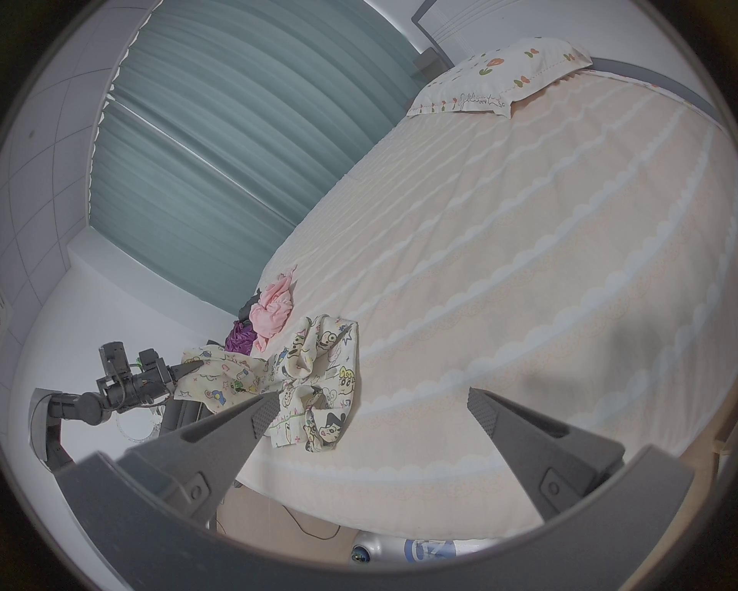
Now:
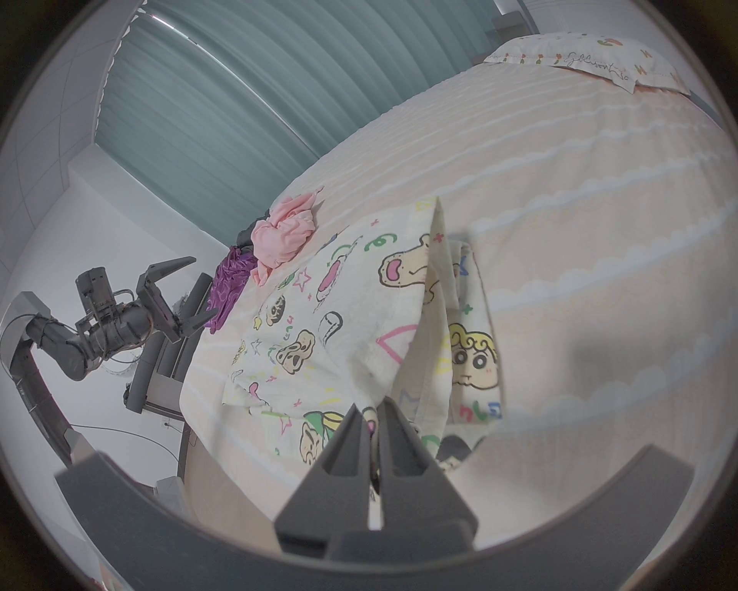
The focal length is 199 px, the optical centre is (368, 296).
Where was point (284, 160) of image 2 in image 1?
[264, 230]
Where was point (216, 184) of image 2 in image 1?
[209, 259]
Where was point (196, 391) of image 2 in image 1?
hidden
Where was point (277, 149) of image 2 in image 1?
[257, 223]
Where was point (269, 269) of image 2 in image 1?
[266, 339]
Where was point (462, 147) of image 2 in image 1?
[367, 239]
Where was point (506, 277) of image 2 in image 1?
[366, 340]
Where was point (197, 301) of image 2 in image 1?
hidden
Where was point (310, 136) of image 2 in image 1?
[283, 207]
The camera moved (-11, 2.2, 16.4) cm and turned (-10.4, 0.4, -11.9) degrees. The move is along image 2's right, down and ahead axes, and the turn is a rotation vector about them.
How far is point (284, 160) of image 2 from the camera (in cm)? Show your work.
Match in image 1: (264, 230)
Lens distortion: too large to triangulate
Estimated depth ≈ 133.2 cm
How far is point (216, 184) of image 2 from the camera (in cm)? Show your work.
Match in image 1: (209, 259)
Lens distortion: too large to triangulate
Estimated depth ≈ 143.9 cm
